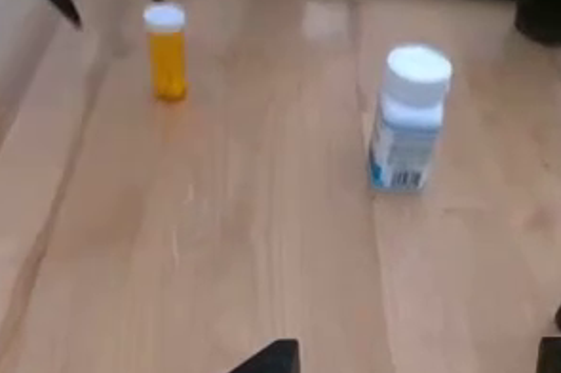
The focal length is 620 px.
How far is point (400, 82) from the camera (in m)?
0.356
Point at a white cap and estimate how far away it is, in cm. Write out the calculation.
Pixel: (417, 63)
Opposite edges: (387, 70), (448, 81)
Span in the image = √((448 - 387)² + (81 - 70)²) = 62 px
Actual span ≈ 3.6 cm
Depth = focal length × actual span / span in the image = 620 × 3.6 / 62 = 36.0 cm
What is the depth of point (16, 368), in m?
0.290
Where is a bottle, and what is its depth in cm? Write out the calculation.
Pixel: (407, 122)
Opposite edges: (395, 188), (423, 46)
Span in the image = √((423 - 395)² + (188 - 46)²) = 145 px
Actual span ≈ 8.8 cm
Depth = focal length × actual span / span in the image = 620 × 8.8 / 145 = 37.6 cm
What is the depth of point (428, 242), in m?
0.382
